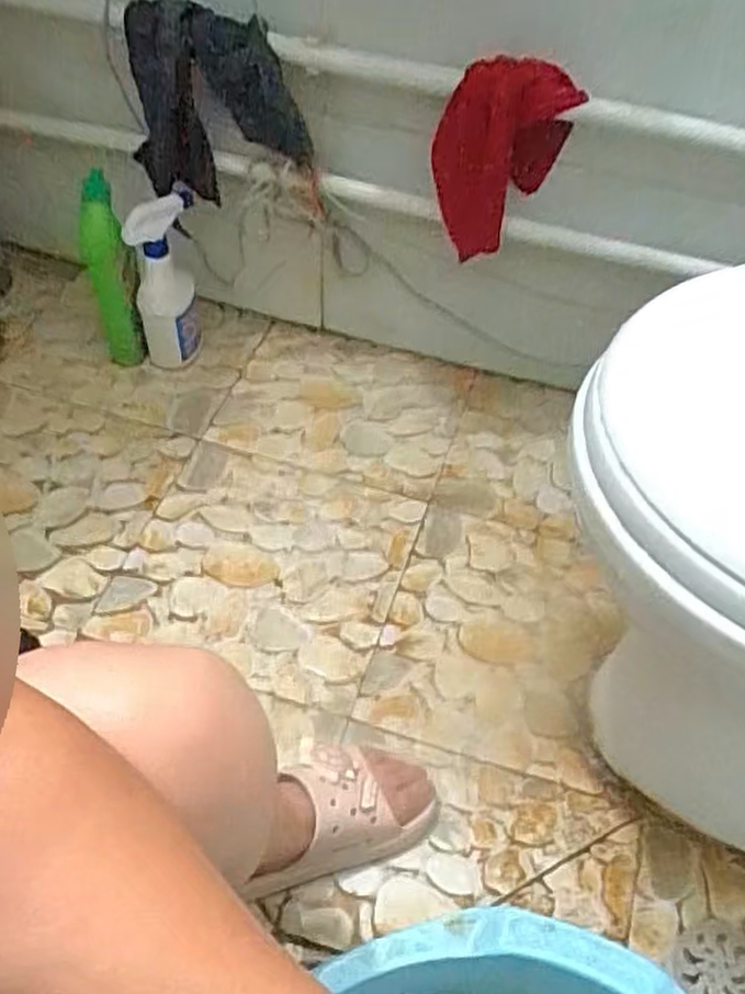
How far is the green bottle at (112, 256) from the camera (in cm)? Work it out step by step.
Opposite edges: (84, 178), (139, 364)
Actual size ≈ 23.2 cm
Apparent size = √((139 − 84)² + (364 − 178)²) = 194 px
Focal length ≈ 790 px
Depth = focal length × actual size / apparent size = 790 × 23.2 / 194 = 94.5 cm
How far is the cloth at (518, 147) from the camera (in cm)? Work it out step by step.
Opposite edges: (564, 70), (459, 261)
Actual size ≈ 24.0 cm
Apparent size = √((564 − 459)² + (261 − 70)²) = 218 px
Depth = focal length × actual size / apparent size = 790 × 24.0 / 218 = 87.0 cm
